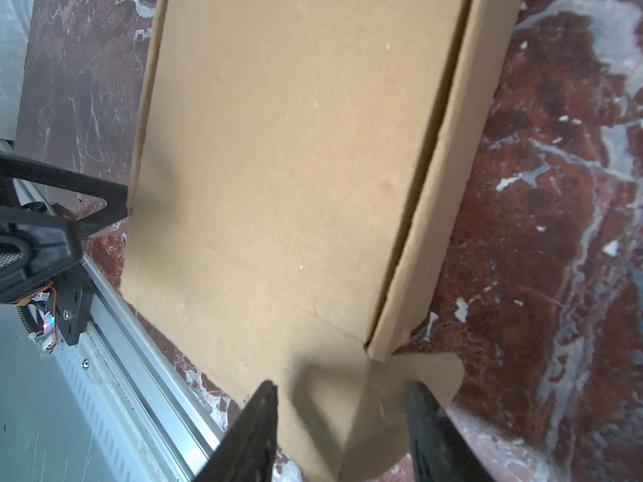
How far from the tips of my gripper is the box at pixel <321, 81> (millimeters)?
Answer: around 93 mm
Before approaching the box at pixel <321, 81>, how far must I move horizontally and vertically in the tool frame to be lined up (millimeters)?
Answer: left: 4 mm, up: 83 mm
